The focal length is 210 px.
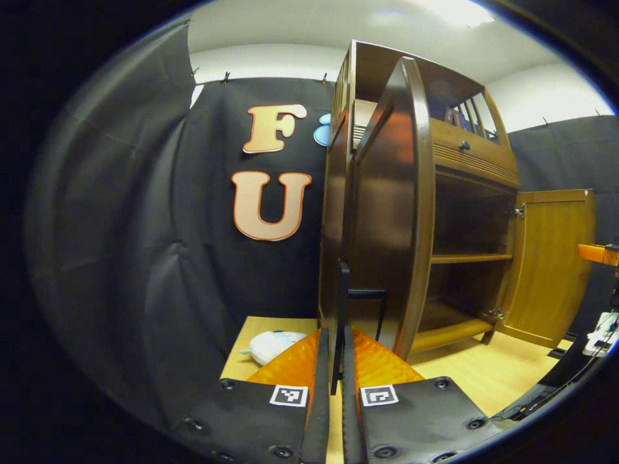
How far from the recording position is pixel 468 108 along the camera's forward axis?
57.2 centimetres

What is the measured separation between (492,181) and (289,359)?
2.020 ft

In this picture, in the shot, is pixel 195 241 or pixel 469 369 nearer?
pixel 469 369

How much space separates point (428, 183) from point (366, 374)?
4.83 inches

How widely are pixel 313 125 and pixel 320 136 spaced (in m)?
0.08

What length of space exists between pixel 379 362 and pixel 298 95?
1144 millimetres

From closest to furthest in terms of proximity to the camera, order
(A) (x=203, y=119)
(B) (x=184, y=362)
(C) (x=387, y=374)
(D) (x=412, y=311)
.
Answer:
(C) (x=387, y=374) < (D) (x=412, y=311) < (B) (x=184, y=362) < (A) (x=203, y=119)

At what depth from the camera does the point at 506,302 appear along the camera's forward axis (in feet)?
1.30

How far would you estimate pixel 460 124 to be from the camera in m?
0.58

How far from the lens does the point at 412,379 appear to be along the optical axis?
2.51 inches

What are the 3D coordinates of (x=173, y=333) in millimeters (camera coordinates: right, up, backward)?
(-573, -458, -628)

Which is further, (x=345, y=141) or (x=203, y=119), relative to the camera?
(x=203, y=119)

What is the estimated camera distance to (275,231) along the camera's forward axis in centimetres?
82.4

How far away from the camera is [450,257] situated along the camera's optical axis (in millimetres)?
396

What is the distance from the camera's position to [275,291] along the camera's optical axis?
2.870ft

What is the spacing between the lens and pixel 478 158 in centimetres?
37.2

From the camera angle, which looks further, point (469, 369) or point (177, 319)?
point (177, 319)

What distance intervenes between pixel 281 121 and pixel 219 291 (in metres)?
0.90

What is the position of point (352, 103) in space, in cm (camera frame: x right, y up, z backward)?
(8.1, 31.2, -36.3)

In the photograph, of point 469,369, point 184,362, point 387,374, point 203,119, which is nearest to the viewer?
point 387,374

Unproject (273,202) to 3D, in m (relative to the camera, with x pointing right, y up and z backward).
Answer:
(-0.142, 0.134, -0.817)

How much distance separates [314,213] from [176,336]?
2.739 ft

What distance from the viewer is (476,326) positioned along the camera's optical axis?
17.79 inches
